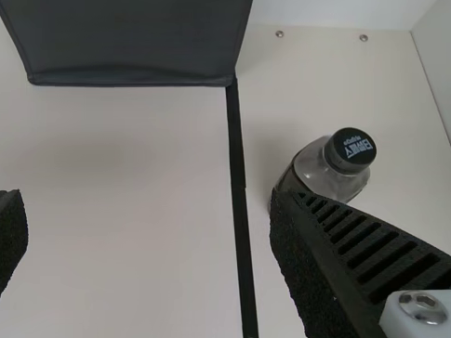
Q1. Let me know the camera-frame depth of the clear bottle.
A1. 31.5 centimetres

